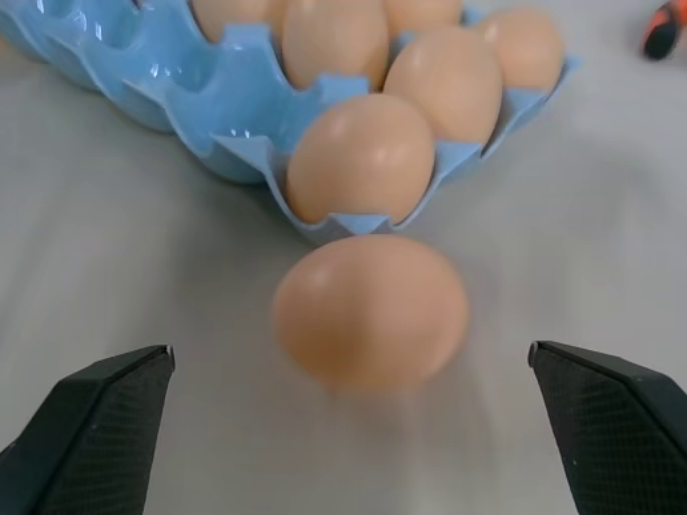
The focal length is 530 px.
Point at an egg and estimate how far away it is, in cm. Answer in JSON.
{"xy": [369, 316], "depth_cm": 13.3}
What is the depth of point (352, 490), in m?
0.133
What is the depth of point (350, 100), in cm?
15.9
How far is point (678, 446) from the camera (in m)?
0.063
